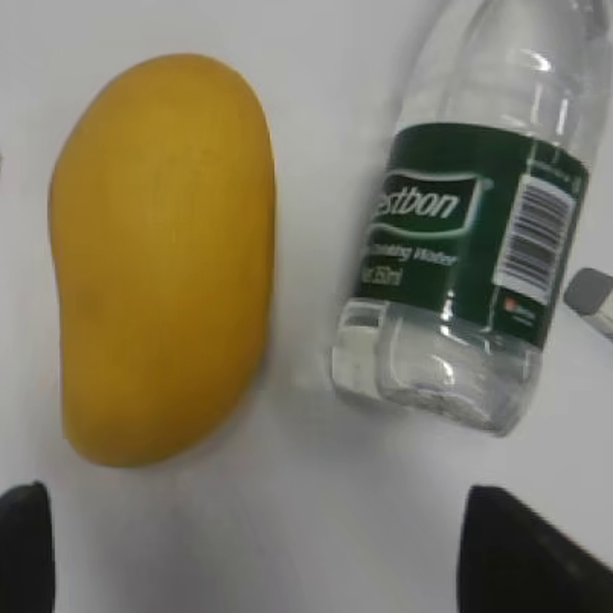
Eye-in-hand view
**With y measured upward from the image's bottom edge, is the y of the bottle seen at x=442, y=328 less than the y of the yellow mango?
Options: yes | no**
yes

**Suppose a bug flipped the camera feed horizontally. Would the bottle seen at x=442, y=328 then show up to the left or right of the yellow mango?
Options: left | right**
left

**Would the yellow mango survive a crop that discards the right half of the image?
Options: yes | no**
yes

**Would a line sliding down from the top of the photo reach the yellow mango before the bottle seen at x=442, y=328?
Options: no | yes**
yes

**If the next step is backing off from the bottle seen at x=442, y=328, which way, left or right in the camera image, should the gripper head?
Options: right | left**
left

